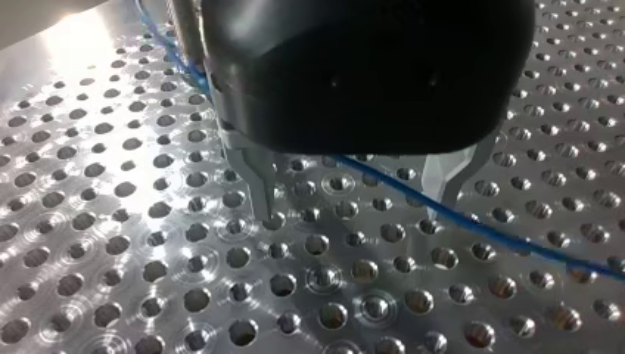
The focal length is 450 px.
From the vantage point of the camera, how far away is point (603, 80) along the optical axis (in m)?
0.226

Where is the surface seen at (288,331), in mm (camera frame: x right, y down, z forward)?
(-9, 44, 140)

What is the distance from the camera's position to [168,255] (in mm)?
160

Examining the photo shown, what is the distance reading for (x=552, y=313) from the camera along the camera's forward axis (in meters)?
0.142

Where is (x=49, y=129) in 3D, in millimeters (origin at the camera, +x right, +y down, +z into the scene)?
(-126, -29, 211)

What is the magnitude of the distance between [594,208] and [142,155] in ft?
0.607

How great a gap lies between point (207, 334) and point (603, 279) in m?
0.131

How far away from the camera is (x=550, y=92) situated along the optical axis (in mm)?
224

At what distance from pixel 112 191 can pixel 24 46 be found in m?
0.149

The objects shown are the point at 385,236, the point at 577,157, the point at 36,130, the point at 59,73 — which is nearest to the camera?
the point at 385,236

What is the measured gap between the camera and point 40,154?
19.9cm

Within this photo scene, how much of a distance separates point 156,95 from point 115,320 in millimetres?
124

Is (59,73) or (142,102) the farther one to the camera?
(59,73)

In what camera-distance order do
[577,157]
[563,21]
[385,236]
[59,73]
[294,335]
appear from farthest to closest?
[563,21] → [59,73] → [577,157] → [385,236] → [294,335]

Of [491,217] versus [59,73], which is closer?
[491,217]

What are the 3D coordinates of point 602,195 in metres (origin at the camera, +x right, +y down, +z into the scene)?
(0.111, 0.002, 0.175)

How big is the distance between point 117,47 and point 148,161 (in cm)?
10.5

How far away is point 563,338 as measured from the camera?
13.6 cm

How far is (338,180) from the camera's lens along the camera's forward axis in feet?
0.604

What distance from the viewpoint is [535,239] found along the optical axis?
0.161 m

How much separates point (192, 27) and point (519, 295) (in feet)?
0.620

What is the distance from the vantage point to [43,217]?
0.174 meters

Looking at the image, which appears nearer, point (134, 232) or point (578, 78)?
point (134, 232)
